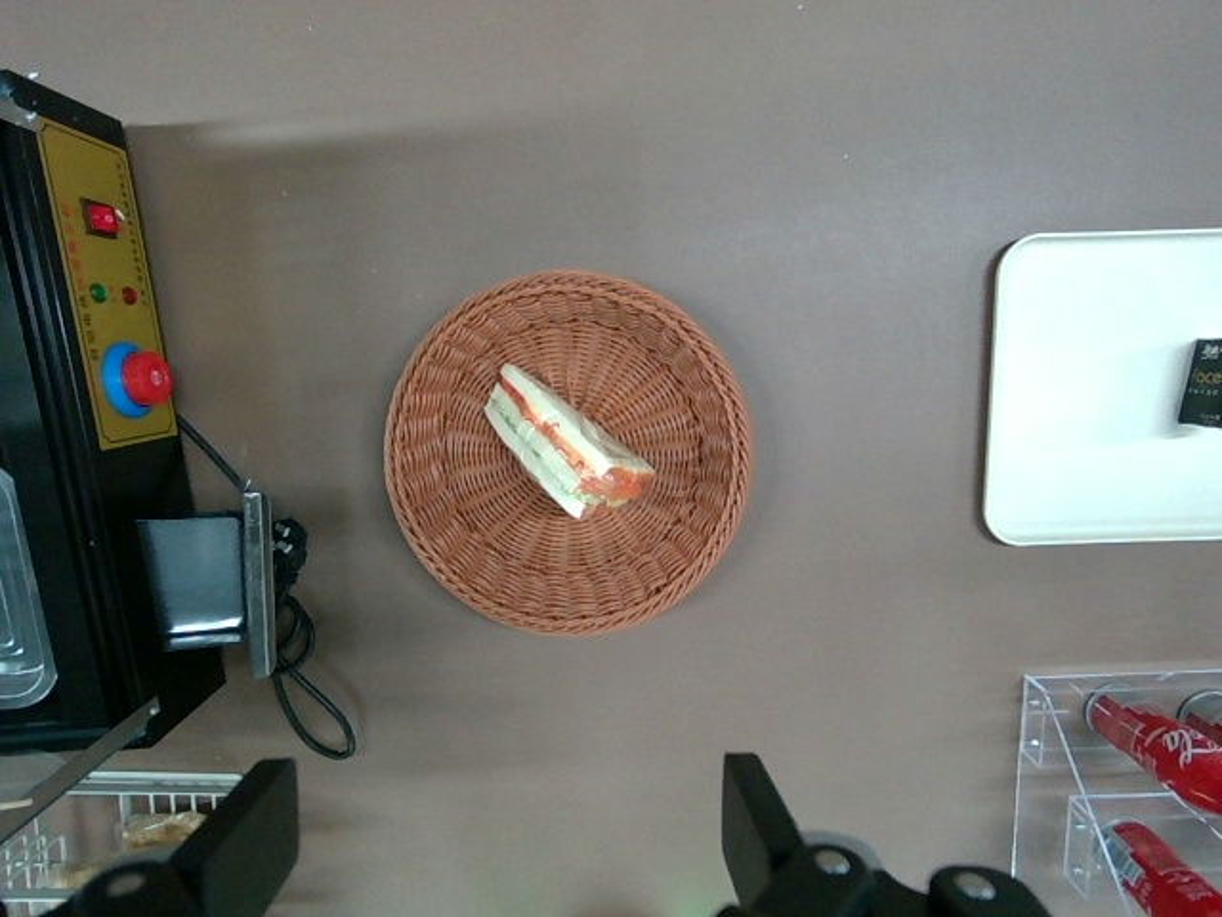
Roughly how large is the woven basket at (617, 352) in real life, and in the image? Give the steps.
Real span ≈ 29.0 cm
Opposite edges: (384, 452), (749, 452)
Span in the image = 749 - 384 = 365 px
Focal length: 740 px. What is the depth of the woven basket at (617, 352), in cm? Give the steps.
Depth = focal length × real span / span in the image = 740 × 29.0 / 365 = 58.8 cm
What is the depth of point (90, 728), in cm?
52.4
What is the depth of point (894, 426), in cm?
64.2
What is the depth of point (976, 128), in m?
0.600
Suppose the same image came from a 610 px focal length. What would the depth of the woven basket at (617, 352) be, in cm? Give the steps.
Depth = focal length × real span / span in the image = 610 × 29.0 / 365 = 48.5 cm
